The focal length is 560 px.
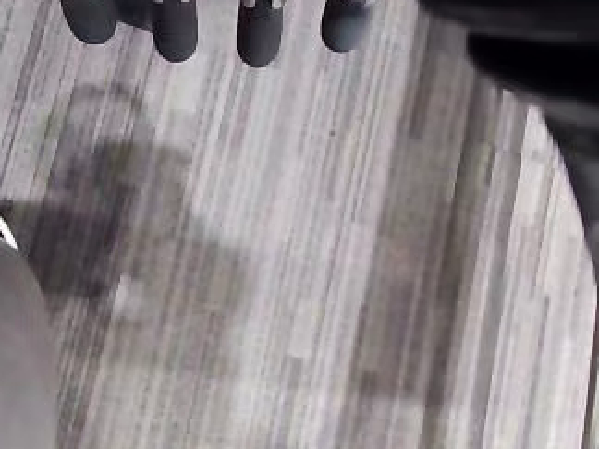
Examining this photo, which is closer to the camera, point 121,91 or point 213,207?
point 121,91

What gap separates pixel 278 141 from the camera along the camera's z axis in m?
0.668

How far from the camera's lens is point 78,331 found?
568 millimetres

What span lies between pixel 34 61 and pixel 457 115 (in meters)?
0.549

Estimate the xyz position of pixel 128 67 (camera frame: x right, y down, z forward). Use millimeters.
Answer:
(-186, -172, 585)

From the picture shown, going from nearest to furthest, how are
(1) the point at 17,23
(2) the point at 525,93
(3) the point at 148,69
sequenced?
1. (2) the point at 525,93
2. (1) the point at 17,23
3. (3) the point at 148,69

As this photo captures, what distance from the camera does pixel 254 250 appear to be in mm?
656

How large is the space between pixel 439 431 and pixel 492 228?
28.2 cm

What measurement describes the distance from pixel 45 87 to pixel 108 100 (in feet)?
0.212

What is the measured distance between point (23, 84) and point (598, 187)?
0.567 meters

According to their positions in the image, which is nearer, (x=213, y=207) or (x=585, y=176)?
(x=585, y=176)

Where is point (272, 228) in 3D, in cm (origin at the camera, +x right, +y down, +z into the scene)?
(-3.3, 0.3, 66.6)

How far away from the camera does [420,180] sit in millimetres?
764

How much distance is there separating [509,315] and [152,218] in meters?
0.525

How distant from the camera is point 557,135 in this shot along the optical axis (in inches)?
3.58

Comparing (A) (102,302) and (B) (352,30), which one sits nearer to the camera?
(B) (352,30)

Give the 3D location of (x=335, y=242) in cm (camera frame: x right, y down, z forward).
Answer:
(4.3, 2.1, 70.6)

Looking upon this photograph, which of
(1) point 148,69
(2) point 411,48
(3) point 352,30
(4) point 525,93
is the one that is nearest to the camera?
(4) point 525,93

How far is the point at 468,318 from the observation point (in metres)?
0.802

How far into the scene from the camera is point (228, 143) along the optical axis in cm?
63.9

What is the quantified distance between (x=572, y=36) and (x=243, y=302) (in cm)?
60.0

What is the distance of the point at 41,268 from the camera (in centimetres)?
54.9

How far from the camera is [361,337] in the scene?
0.726m
